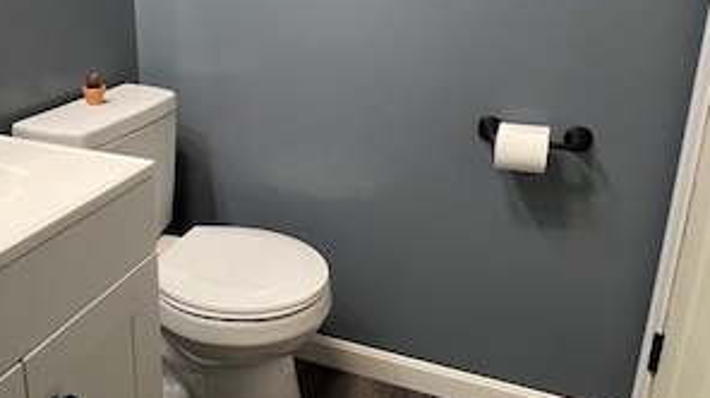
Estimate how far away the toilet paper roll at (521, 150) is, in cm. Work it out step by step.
Edge pixels: (492, 147), (550, 147)
Real span ≈ 12.4 cm
Span in pixels = 550 - 492 = 58 px
Focal length ≈ 630 px
Depth = focal length × real span / span in pixels = 630 × 12.4 / 58 = 134.7 cm
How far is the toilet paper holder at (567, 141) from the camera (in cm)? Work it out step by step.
Edge pixels: (476, 128), (593, 142)
Real span ≈ 25.7 cm
Span in pixels = √((593 - 476)² + (142 - 128)²) = 118 px
Depth = focal length × real span / span in pixels = 630 × 25.7 / 118 = 137.2 cm
